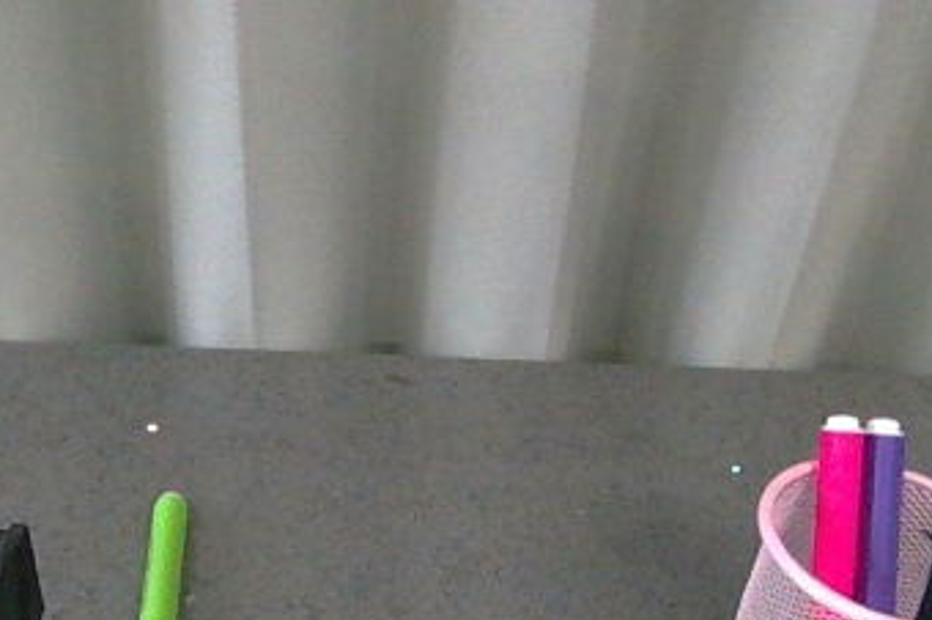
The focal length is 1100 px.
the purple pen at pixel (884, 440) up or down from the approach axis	down
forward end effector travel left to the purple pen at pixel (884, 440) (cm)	23.8
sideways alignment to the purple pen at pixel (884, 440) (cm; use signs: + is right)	+17.4
